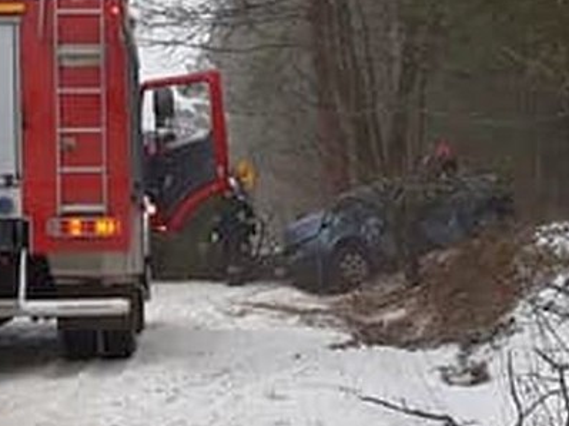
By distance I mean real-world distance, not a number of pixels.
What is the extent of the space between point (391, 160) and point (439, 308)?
7762 mm

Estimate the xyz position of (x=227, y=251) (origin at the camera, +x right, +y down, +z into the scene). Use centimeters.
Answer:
(-83, 56, 2590)

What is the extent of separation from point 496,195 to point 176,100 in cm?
560

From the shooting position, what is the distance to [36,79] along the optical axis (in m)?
13.7

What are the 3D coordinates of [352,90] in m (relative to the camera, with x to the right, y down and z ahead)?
(1.03, -1.84, 26.64)

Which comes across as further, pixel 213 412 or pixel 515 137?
pixel 515 137

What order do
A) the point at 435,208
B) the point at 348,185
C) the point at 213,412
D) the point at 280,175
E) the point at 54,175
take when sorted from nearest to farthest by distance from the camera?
the point at 213,412 < the point at 54,175 < the point at 435,208 < the point at 348,185 < the point at 280,175

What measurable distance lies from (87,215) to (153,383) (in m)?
1.96

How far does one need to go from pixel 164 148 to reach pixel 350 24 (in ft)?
21.1

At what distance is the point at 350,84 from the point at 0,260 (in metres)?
13.7

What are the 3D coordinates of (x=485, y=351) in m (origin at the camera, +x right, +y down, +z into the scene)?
(1.54, 1.06, 13.53)

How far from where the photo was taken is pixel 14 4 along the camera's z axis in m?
13.7

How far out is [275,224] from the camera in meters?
37.1

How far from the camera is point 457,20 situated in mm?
17148

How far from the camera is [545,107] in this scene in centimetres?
2406

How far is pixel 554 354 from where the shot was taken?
12164 mm

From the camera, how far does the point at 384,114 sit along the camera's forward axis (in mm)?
25720

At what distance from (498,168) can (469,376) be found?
14998mm

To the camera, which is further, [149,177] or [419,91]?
[419,91]

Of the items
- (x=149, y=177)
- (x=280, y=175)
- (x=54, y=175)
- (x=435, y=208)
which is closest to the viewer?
(x=54, y=175)

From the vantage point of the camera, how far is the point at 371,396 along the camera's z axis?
11195mm

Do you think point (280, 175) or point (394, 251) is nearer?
point (394, 251)

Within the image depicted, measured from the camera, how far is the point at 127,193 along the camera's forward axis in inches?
541
